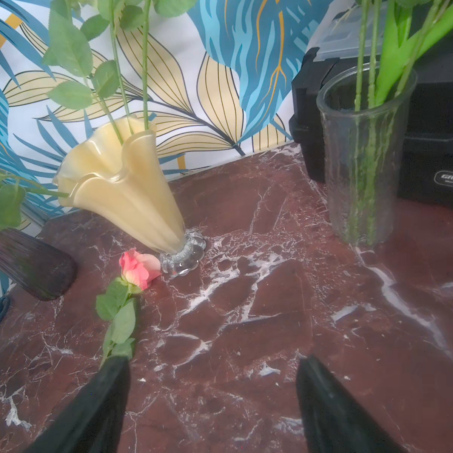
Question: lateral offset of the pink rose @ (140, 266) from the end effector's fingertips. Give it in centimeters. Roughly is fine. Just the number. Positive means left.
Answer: 12

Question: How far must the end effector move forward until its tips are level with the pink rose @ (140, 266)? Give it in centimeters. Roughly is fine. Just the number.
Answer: 29

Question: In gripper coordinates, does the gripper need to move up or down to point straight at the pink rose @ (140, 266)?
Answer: down

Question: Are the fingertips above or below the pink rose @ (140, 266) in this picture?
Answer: below

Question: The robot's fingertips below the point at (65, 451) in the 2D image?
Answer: no

